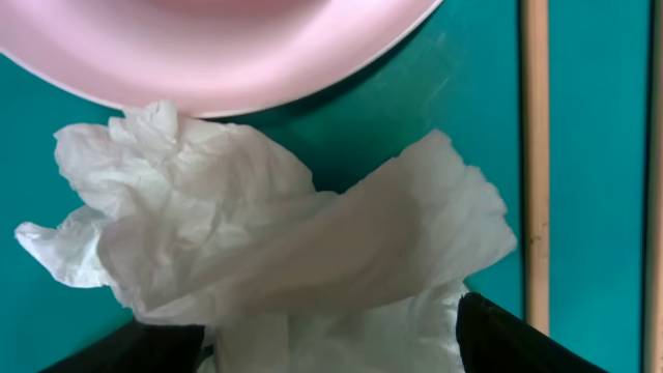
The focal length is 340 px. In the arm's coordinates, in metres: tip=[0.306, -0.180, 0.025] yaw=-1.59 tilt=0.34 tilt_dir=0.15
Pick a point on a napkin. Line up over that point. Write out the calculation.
Napkin: at (280, 249)
Where the gripper would land: (334, 270)
Offset right in the image: about -0.009 m
Offset up in the image: about 0.023 m
Image right, in the arm's axes = (cos(yaw), sin(yaw)) = (cos(-1.59), sin(-1.59)) = (-0.019, -1.000)
Image up, in the arm's axes = (-sin(yaw), cos(yaw)) = (1.000, -0.019)
Move = offset right * image right + offset up * image up = -0.009 * (-0.019, -1.000) + 0.023 * (1.000, -0.019) = (0.023, 0.009) m
New position = tip + move = (0.306, -0.180) + (0.023, 0.009) = (0.329, -0.171) m
Length of the move = sqrt(0.023^2 + 0.009^2) = 0.025 m
Lined up before the move (within 0.02 m)? 0.025 >= 0.02, so no
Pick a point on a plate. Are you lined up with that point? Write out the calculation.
Plate: at (207, 52)
Where the gripper would land: (334, 270)
Offset right in the image: about -0.041 m
Offset up in the image: about 0.074 m
Image right, in the arm's axes = (cos(yaw), sin(yaw)) = (cos(-1.59), sin(-1.59)) = (-0.019, -1.000)
Image up, in the arm's axes = (-sin(yaw), cos(yaw)) = (1.000, -0.019)
Move = offset right * image right + offset up * image up = -0.041 * (-0.019, -1.000) + 0.074 * (1.000, -0.019) = (0.075, 0.040) m
New position = tip + move = (0.306, -0.180) + (0.075, 0.040) = (0.381, -0.140) m
Length of the move = sqrt(0.075^2 + 0.040^2) = 0.085 m
Lined up (within 0.02 m)? 0.085 >= 0.02, so no
